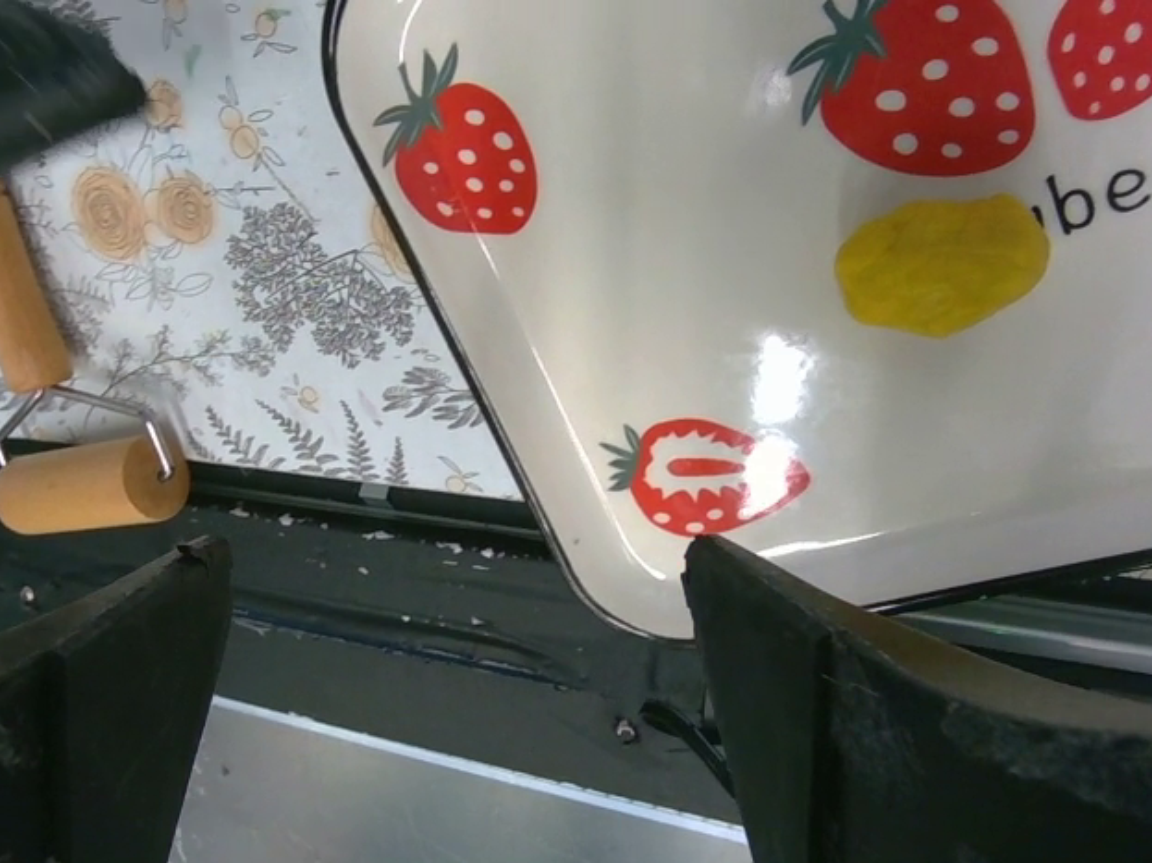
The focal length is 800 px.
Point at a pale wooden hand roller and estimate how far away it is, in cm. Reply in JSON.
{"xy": [113, 481], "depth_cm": 35.1}
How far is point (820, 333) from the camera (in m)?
0.250
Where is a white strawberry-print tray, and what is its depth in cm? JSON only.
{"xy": [631, 156], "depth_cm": 25.0}
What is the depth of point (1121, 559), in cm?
23.1
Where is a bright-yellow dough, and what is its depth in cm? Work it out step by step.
Position in the image: (947, 257)
Endpoints: (914, 201), (971, 325)
Apparent size = √((971 - 914)² + (325 - 201)²) = 136 px
Physical size ≈ 4.0 cm
Distance from the camera = focal length × physical size / apparent size = 800 × 4.0 / 136 = 23.5 cm
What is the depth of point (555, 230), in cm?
26.8
